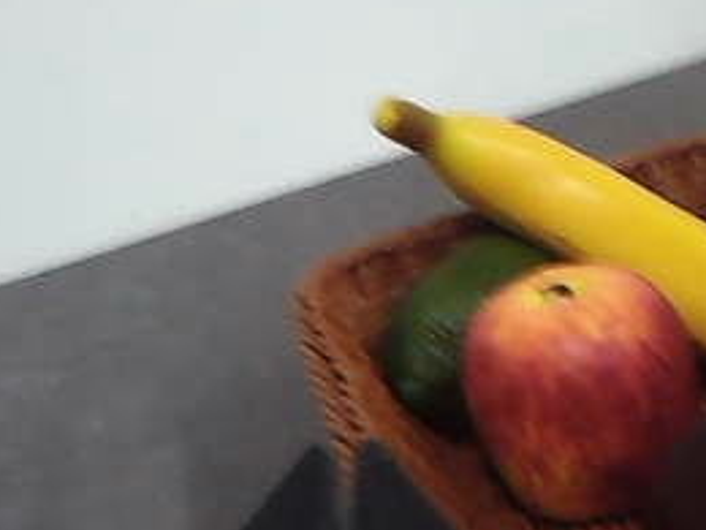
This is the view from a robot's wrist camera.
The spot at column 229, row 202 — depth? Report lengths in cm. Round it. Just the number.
75
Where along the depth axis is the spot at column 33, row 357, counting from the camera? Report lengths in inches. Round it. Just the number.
25
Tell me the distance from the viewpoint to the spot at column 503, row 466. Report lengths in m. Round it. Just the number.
0.38
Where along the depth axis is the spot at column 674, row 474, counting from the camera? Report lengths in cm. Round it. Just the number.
30
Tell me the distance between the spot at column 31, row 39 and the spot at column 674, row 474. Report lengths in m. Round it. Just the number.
0.50
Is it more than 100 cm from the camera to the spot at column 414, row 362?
No.
